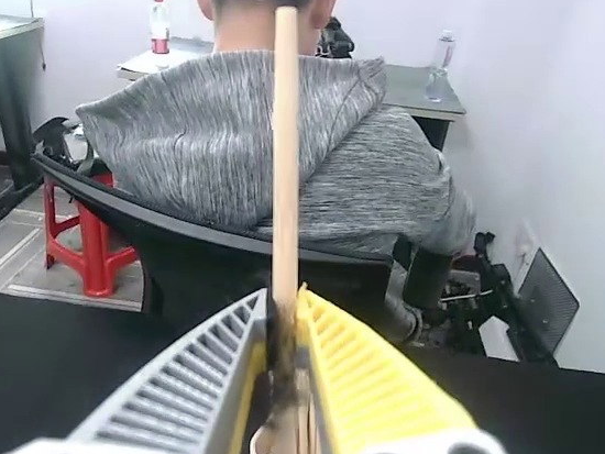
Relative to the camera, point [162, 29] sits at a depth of 1.79 m.
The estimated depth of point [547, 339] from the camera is 1.52 m.
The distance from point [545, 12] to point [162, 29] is 1.33 m.
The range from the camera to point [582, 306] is 1.37 m.
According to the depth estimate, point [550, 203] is 1.60 m from the camera.
